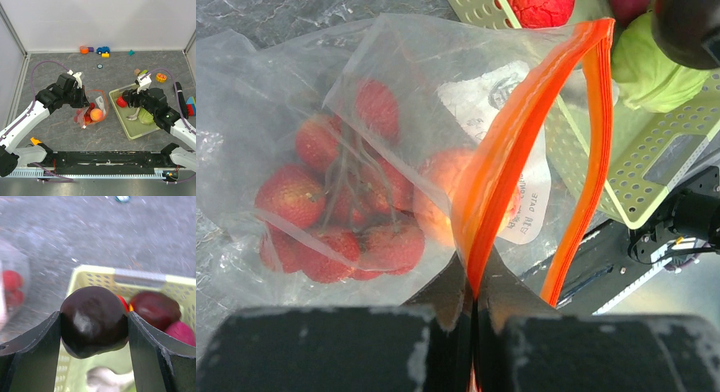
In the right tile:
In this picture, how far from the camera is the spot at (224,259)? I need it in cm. 27.5 cm.
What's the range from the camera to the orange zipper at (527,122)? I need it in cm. 9.7 cm.
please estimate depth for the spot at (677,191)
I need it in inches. 19.0 in.
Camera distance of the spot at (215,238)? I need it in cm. 26.9 cm.
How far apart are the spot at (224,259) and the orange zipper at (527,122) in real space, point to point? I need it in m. 0.271 m.
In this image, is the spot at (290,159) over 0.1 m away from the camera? Yes.
